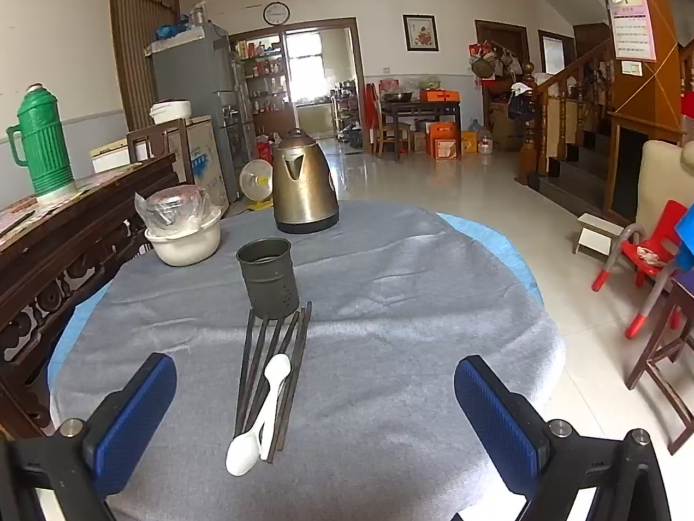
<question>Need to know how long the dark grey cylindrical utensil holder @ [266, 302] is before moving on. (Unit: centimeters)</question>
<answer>12 cm</answer>
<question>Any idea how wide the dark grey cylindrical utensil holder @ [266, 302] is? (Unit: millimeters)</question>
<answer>70 mm</answer>
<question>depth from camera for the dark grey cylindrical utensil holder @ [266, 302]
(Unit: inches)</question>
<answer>19 in</answer>
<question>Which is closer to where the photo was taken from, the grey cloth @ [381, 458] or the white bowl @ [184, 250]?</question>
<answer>The grey cloth</answer>
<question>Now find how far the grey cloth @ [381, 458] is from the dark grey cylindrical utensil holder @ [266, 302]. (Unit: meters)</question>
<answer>0.27 m</answer>
